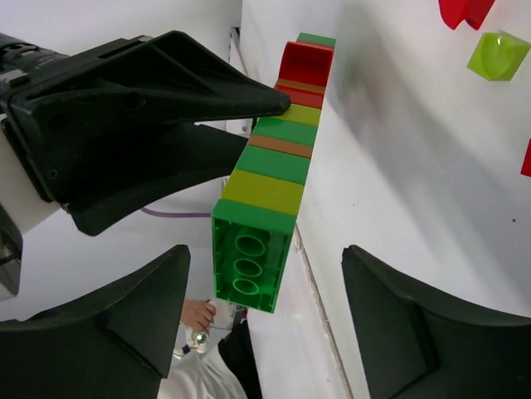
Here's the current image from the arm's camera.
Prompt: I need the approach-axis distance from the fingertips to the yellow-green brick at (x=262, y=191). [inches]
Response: 0.3 in

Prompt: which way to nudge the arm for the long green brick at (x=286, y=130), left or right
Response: Right

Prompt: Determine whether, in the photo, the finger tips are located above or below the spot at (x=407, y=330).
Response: Above

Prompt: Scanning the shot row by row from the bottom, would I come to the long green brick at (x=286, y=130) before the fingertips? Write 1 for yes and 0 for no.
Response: 0

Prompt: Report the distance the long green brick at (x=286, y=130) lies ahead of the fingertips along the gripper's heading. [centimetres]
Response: 5.4 cm

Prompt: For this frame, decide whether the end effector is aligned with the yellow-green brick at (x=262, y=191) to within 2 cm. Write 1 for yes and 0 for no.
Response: 0

